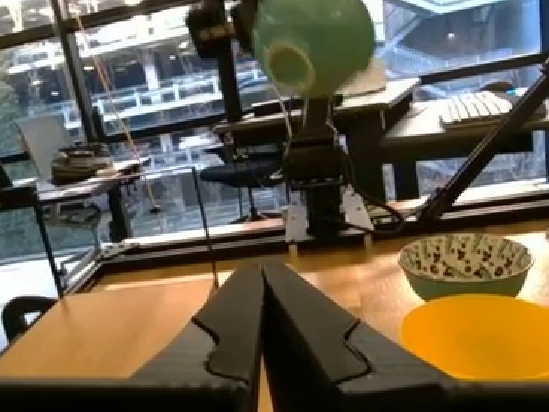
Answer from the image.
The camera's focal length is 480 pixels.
From the viewpoint of this photo, the spot at pixel (x=363, y=353) is 0.07 metres away.
From the lens, the spot at pixel (x=294, y=27) is about 0.47 metres away.
Between the spot at pixel (x=215, y=153) and the spot at pixel (x=367, y=205), the one closer to the camera is the spot at pixel (x=367, y=205).
As the crow flies, the spot at pixel (x=215, y=153) to the spot at pixel (x=2, y=109) is 1.41 metres.
The image puts the spot at pixel (x=2, y=109) at a depth of 2.91 metres.
The Euclidean distance from the spot at pixel (x=112, y=79) to the spot at pixel (x=294, y=27) measures 2.71 metres.
